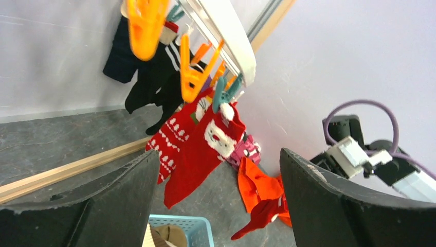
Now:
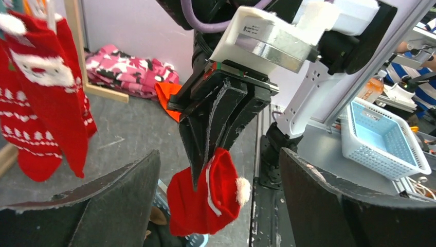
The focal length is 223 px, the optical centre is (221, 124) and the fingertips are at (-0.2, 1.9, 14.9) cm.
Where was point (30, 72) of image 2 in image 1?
[210, 135]
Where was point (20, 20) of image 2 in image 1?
[232, 112]
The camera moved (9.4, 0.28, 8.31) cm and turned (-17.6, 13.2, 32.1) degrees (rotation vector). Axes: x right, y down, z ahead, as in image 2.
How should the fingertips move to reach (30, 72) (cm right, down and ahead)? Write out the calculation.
Same point in image 1: (210, 135)
Lens distortion: small
Without the rotation = (210, 135) rotated by (17.6, -13.2, -32.1) degrees = (147, 87)
Shift in x = 147 - 30 = 117 px
Pixels from centre = 147 - 221 = -74 px
Depth = (focal length * move right - pixels from centre * move ahead) / shift = (223 * 9.4 - (-74) * 8.31) / 117 = (2096.2 - (-614.94)) / 117 = 2711.14 / 117 = 23.2 cm
Right of the camera: about -20.2 cm
Down from the camera: about -5.5 cm
From the fingertips = (right, down, depth) - fingertips = (-20.2, -5.5, 23.2) - (-0.2, 1.9, 14.9) = (-20.0, -7.4, 8.3) cm
Between the fingers? no
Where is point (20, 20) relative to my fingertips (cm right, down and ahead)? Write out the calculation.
Same point in image 1: (232, 112)
Lens distortion: small
Without the rotation = (232, 112) rotated by (17.6, -13.2, -32.1) degrees = (153, 53)
Shift in x = 153 - 20 = 133 px
Pixels from centre = 153 - 221 = -68 px
Depth = (focal length * move right - pixels from centre * move ahead) / shift = (223 * 9.4 - (-68) * 8.31) / 133 = (2096.2 - (-565.08)) / 133 = 2661.28 / 133 = 20.0 cm
Right of the camera: about -18.2 cm
Down from the camera: about -9.4 cm
From the fingertips = (right, down, depth) - fingertips = (-18.2, -9.4, 20.0) - (-0.2, 1.9, 14.9) = (-18.0, -11.3, 5.1) cm
Between the fingers? no
